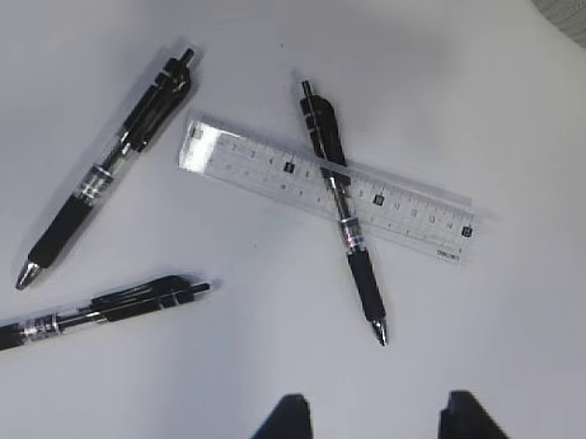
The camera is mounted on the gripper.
sideways offset the ruler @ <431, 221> vs gripper
In centimeters, please. Number only. Count right as positive. 3.6
Tell me which way, left or right, the TCP should go for the pen @ <170, 85>. left
Report the depth value at the ruler. In centimeters, please. Number only. 33.4
What forward advance puts the fingertips level with the pen @ <170, 85>? In centimeters, please. Number only. 22.9
